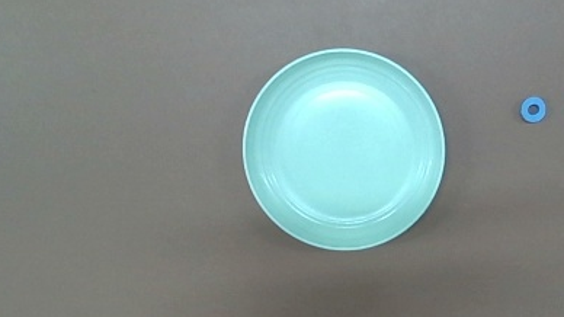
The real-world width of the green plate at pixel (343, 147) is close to 0.197 m.
